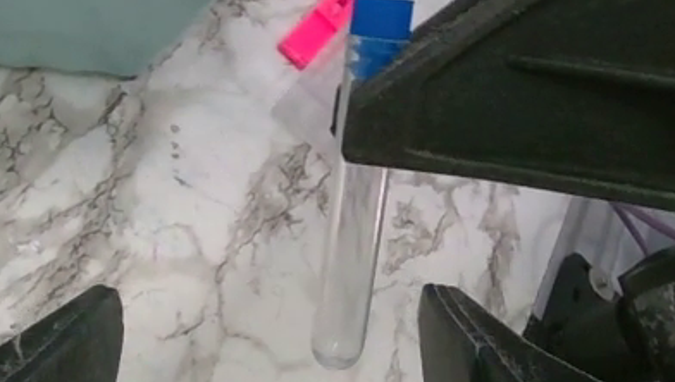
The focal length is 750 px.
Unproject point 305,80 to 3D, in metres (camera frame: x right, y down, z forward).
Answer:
(-0.023, -0.079, 0.534)

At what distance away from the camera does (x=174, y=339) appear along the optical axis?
1.235ft

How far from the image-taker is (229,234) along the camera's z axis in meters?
0.429

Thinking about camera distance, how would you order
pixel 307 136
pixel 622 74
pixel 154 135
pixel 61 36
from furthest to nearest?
pixel 307 136
pixel 154 135
pixel 61 36
pixel 622 74

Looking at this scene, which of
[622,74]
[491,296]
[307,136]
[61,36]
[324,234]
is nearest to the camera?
[622,74]

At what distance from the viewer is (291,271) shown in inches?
17.48

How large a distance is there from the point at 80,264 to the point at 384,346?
19.3cm

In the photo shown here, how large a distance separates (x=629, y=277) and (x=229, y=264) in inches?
9.97

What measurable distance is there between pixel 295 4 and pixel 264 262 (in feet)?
0.747

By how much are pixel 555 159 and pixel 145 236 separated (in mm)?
286

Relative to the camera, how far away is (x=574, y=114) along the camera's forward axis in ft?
0.486

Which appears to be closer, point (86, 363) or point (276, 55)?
point (86, 363)

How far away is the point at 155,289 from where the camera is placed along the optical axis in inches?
15.10

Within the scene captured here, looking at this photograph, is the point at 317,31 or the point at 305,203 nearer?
the point at 305,203

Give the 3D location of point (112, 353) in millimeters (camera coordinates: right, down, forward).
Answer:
(-43, 31, 140)

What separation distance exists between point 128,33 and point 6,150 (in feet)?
0.283

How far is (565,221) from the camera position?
65.3cm

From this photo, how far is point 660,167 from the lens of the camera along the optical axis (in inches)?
5.96

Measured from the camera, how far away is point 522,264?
58.6 cm

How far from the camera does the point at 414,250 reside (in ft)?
1.696

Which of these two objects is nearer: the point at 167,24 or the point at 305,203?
the point at 167,24

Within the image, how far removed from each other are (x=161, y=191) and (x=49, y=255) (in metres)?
0.078

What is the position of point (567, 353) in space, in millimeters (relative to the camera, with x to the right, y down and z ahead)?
(161, 115, 527)
